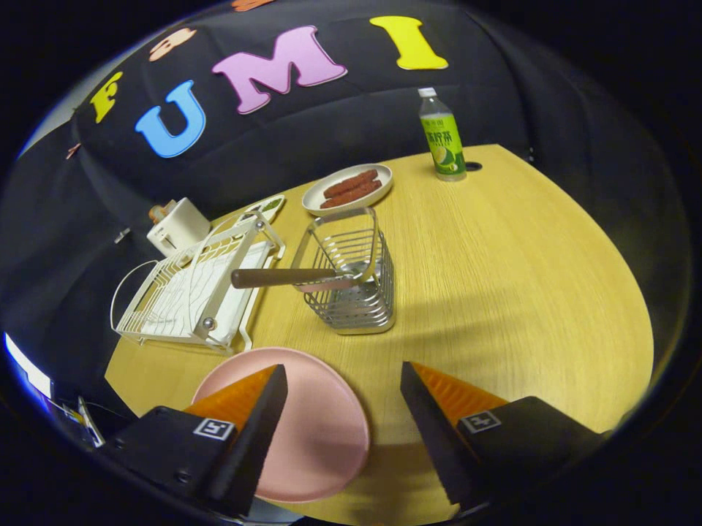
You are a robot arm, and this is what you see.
Operator: Checking: how far is the surface at (x=546, y=264) from my camera right now?
[A] 21.0 centimeters [B] 10.6 centimeters
Robot: [A]
Operator: What depth would a depth sensor at the camera report for the pink plate at (x=315, y=431)?
[A] 5.4 centimeters [B] 16.2 centimeters [C] 9.4 centimeters
Robot: [B]
Operator: please estimate depth for the spoon at (x=289, y=277)
[A] 17.5 centimeters [B] 64.5 centimeters [C] 33.6 centimeters
Robot: [A]
Operator: How far apart, point to point, are the pink plate at (x=315, y=431) and the spoon at (x=289, y=277)?
[A] 3.8 centimeters [B] 10.0 centimeters [C] 16.2 centimeters [D] 6.2 centimeters
Robot: [C]
Operator: Please estimate how far the surface at (x=511, y=300) lies from the table at (x=527, y=292).
[A] 2.3 centimeters [B] 1.2 centimeters [C] 4.5 centimeters
Robot: [A]
